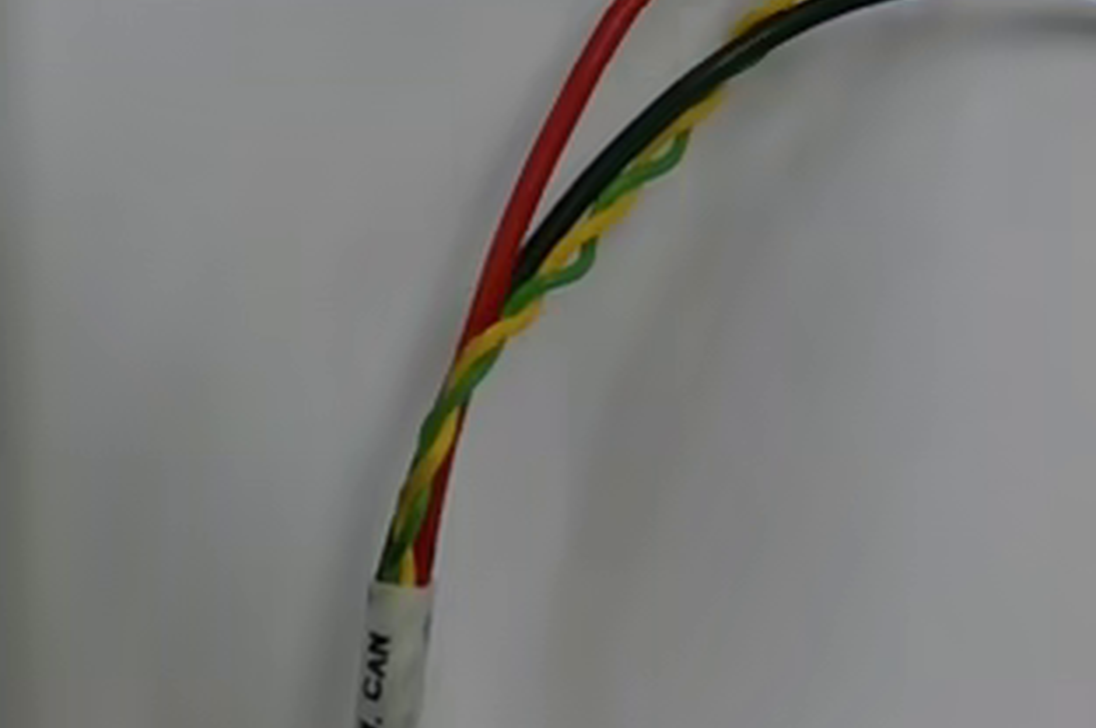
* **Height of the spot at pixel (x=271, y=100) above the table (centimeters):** 0.0
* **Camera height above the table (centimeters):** 11.2
